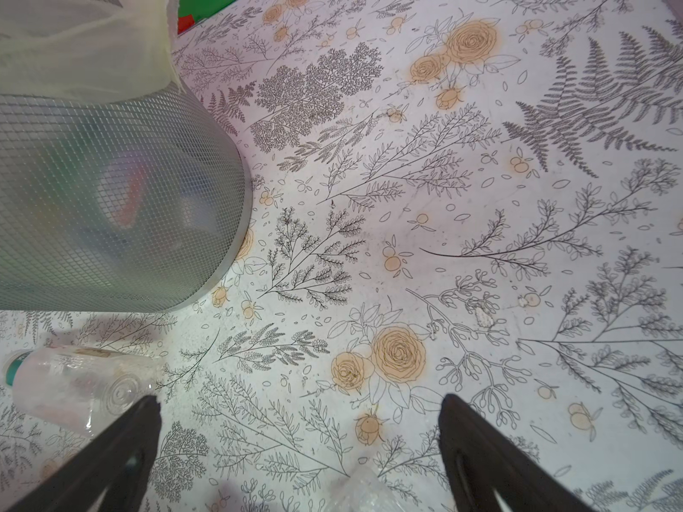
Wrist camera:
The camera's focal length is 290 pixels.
Relative to the green-capped bottle at pixel (72, 385), does the gripper go toward or away from it when sliding slightly left in the camera's view?
a. away from
b. toward
=> b.
Is the green-capped bottle at pixel (72, 385) closest to the right or left edge of the photo?
a. right
b. left
=> b.
